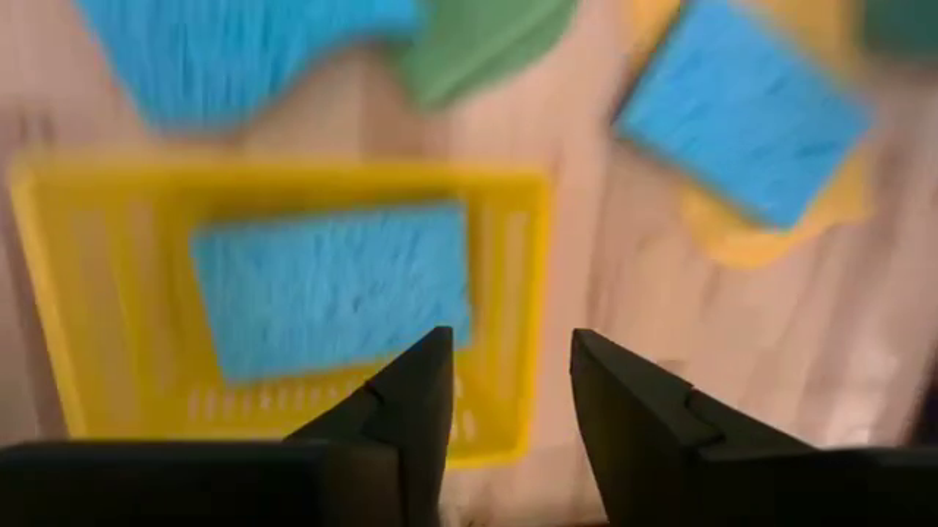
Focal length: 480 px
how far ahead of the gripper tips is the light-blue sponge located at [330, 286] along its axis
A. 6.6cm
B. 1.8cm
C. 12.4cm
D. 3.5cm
A
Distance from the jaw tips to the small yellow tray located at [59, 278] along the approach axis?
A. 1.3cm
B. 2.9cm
B
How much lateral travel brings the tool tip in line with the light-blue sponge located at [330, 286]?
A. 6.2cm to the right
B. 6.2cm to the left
B
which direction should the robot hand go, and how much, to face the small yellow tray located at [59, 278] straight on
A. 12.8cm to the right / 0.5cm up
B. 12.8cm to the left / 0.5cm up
B
